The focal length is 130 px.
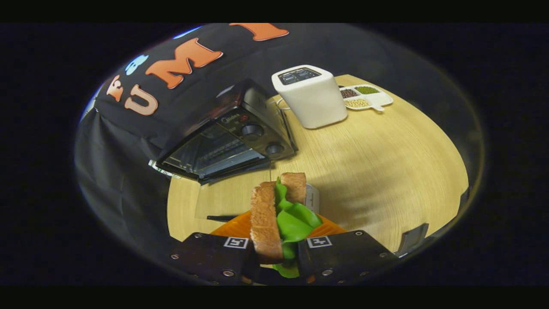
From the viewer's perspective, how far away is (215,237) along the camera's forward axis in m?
0.073

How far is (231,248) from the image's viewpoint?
0.061 m

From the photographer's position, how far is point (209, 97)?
19.46 inches

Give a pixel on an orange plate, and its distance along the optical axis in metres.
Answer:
(233,225), 0.101 metres

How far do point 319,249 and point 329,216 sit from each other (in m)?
0.165

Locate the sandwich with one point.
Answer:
(275, 219)

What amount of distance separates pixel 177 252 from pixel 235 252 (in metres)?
0.038

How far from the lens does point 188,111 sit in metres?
0.559

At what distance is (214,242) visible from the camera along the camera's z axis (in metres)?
0.066

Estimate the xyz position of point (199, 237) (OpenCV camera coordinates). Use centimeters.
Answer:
(-3.6, 5.2, 6.9)

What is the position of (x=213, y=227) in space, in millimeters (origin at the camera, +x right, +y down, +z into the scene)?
(-112, 196, 333)

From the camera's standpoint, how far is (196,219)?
40.0cm

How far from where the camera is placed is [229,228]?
0.096 meters

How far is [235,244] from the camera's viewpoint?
6.6cm
